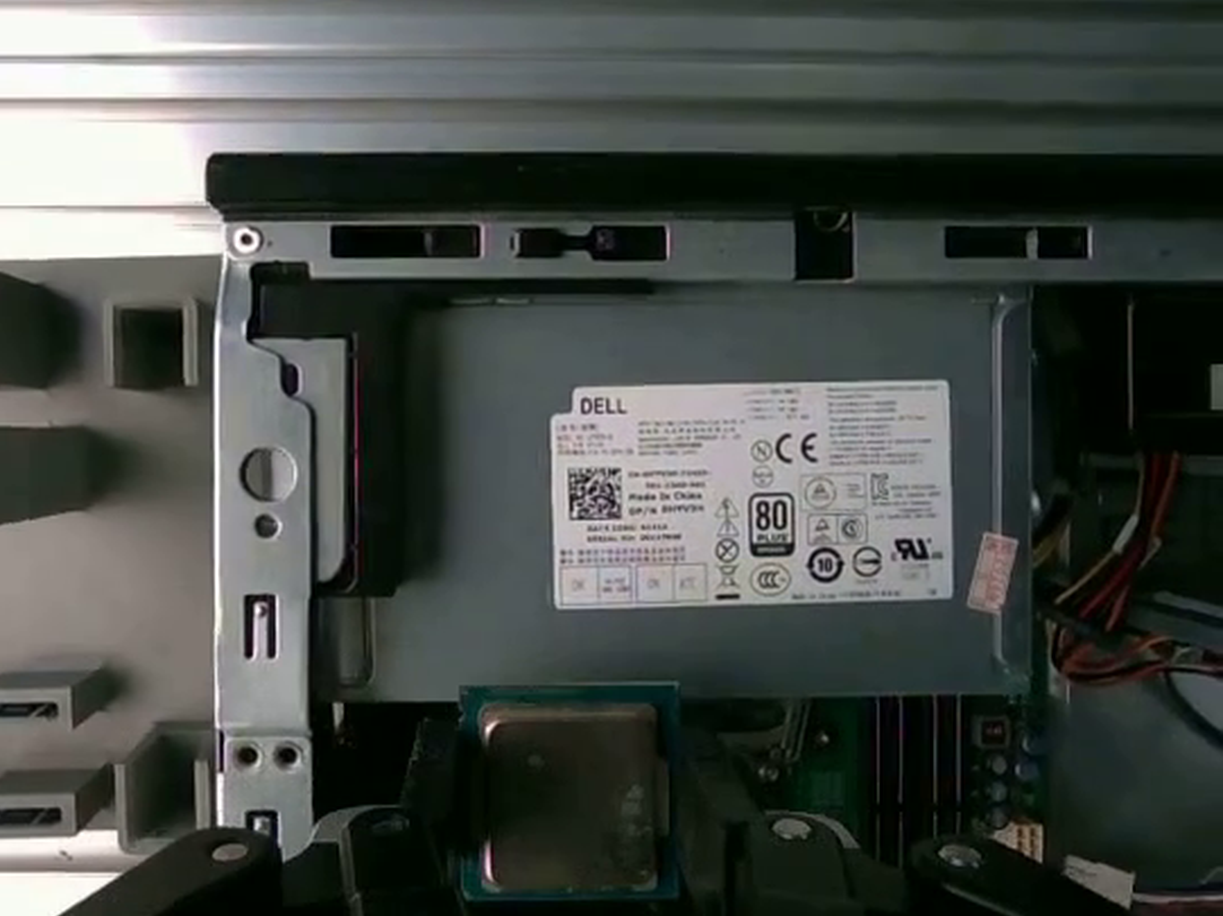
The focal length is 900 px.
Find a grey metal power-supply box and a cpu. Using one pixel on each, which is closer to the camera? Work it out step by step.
Grey metal power-supply box: pixel (681, 494), depth: about 17.2 cm
Cpu: pixel (568, 797), depth: about 14.8 cm
Comparison: 14.8 < 17.2
Closer to the camera: cpu
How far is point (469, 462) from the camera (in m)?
0.17
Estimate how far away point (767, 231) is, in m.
0.16
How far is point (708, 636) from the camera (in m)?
0.17
